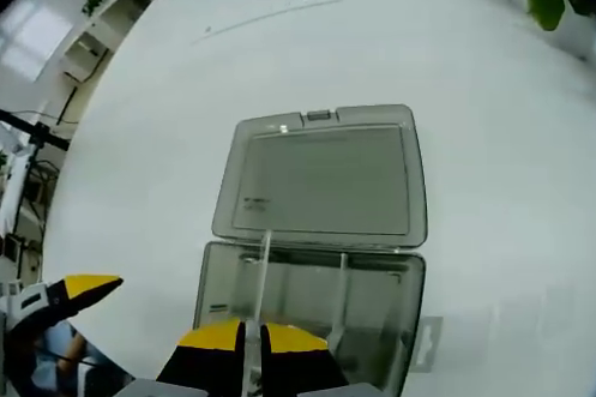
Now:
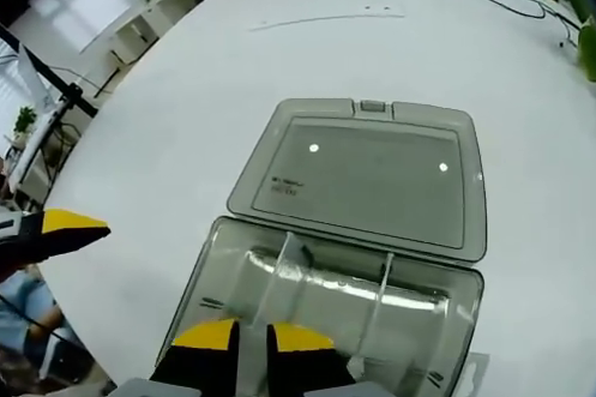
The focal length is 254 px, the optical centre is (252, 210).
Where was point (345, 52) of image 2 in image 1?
[290, 52]
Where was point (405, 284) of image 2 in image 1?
[369, 267]
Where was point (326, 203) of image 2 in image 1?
[291, 213]
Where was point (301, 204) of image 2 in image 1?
[271, 218]
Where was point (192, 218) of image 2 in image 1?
[185, 240]
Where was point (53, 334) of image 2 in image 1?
[82, 362]
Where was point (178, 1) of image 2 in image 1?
[120, 9]
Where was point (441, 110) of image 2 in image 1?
[383, 107]
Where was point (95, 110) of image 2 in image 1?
[66, 143]
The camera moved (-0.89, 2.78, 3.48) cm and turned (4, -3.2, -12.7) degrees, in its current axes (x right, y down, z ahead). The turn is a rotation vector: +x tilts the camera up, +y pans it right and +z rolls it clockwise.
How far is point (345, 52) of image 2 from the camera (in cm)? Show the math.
In image 1: (290, 52)
Lens distortion: too large to triangulate
Depth ≈ 25.3 cm
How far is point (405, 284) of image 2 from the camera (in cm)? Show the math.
In image 1: (369, 267)
Lens distortion: too large to triangulate
Depth ≈ 13.1 cm
